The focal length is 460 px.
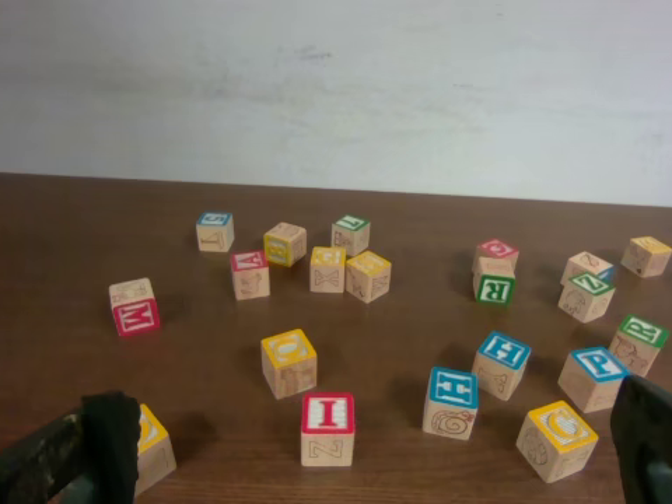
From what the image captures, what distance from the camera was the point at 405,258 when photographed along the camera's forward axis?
48.0 cm

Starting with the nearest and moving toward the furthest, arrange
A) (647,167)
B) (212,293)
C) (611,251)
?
(212,293) → (611,251) → (647,167)

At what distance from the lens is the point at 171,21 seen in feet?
1.76

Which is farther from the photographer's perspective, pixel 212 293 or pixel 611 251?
pixel 611 251

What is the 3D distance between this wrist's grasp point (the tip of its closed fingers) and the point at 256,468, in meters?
0.20

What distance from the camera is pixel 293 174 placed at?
625 mm

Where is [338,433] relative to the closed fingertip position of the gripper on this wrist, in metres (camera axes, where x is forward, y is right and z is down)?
(0.161, -0.003, 0.068)

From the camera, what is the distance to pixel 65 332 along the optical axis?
1.209 ft

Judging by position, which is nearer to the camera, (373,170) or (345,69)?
(345,69)

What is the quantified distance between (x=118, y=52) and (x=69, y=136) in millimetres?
137

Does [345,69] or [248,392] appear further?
[345,69]

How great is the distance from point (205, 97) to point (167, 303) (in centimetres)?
29.5

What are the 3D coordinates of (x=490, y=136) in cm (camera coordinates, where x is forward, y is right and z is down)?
(58.5, 20.3, -15.1)

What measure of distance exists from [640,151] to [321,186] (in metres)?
0.43

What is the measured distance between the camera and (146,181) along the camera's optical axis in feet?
2.09

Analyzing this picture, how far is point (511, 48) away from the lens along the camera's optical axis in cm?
52.9

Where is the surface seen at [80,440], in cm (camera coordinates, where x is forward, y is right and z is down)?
(7.7, -4.2, 3.1)

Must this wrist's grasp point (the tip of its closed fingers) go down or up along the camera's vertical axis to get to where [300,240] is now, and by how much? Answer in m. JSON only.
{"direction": "up", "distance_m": 0.046}

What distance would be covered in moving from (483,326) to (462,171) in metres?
0.29

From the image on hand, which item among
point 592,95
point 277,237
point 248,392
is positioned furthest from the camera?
point 592,95

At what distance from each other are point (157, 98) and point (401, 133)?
0.31m

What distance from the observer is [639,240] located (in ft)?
1.52

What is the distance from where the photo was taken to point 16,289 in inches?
16.40

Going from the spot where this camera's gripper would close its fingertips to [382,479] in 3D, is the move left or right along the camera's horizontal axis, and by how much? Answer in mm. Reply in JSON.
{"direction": "right", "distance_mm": 23}

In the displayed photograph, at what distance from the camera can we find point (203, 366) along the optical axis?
33.9 centimetres

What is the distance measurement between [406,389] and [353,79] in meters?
0.39

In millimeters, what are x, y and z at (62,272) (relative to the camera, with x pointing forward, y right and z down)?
(440, -257, 19)
